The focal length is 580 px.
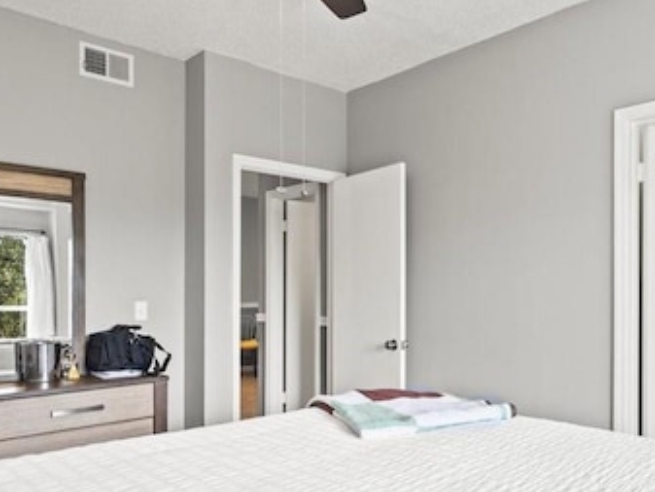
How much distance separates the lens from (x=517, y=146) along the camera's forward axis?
3081 millimetres

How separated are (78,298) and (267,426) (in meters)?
1.85

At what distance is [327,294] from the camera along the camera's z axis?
4.25 m

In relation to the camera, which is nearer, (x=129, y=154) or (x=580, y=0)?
(x=580, y=0)

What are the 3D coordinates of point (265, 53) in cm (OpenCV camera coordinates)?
(-33, -111, 365)

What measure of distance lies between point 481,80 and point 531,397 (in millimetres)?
1769

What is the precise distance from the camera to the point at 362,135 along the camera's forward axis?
412 cm

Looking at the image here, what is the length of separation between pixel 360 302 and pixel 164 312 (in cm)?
119

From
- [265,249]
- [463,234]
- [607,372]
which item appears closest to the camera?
[607,372]

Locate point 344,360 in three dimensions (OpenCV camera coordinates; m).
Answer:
(0.13, 0.78, 3.88)

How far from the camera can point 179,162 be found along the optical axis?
12.4ft

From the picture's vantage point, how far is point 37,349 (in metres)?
3.09

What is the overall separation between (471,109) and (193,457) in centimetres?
253

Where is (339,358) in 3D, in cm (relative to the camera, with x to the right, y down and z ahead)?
(10, 78, 394)

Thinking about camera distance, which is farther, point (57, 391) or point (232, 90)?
point (232, 90)

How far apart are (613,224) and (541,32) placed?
1.09 metres

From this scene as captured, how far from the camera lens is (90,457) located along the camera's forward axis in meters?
1.58

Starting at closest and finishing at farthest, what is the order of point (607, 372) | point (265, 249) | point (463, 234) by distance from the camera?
point (607, 372)
point (463, 234)
point (265, 249)

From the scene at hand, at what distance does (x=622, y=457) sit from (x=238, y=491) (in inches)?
38.4

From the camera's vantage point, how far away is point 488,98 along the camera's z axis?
3253 mm

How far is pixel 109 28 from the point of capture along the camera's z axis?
3.42 metres

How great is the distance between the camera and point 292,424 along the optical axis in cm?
188
